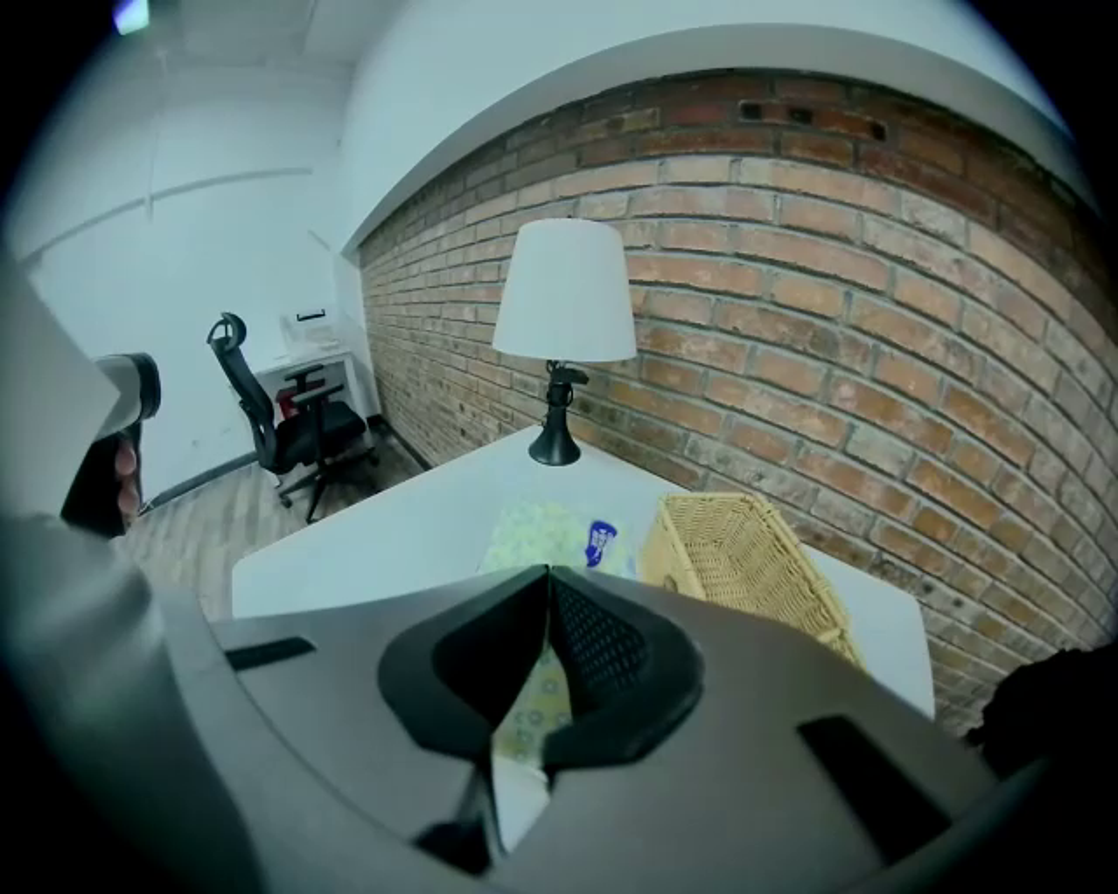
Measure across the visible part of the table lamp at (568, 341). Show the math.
True span ≈ 17.8 cm
Edges: (497, 349), (632, 334)
Span in the image = sqrt((632 - 497)^2 + (349 - 334)^2) = 136 px
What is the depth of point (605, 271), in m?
0.281
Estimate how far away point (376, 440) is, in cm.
188.6
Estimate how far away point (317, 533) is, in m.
0.275
